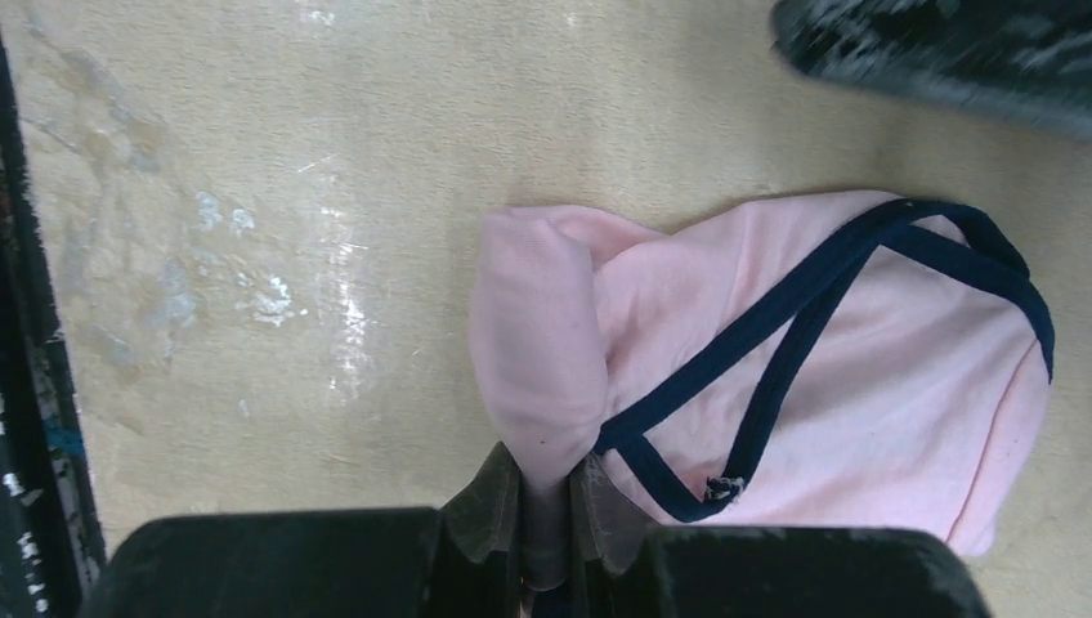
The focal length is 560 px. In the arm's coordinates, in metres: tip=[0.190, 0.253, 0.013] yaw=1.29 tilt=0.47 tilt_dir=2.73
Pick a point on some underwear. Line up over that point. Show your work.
Underwear: pixel (824, 374)
Where the gripper would land: (544, 436)
Gap right in the image ≈ 0.075 m
Gap up in the image ≈ 0.019 m
Image right, in the arm's axes = (cos(yaw), sin(yaw)) = (cos(1.29), sin(1.29)) = (0.277, 0.961)
Image up, in the arm's axes = (-sin(yaw), cos(yaw)) = (-0.961, 0.277)
Move = gap right × image right + gap up × image up = 0.075 × (0.277, 0.961) + 0.019 × (-0.961, 0.277) = (0.003, 0.077) m
Target = tip + move = (0.190, 0.253) + (0.003, 0.077) = (0.193, 0.330) m
Length of the move = √(0.003² + 0.077²) = 0.077 m
Lined up before the move (within 0.02 m)? 0.077 ≥ 0.02, so no
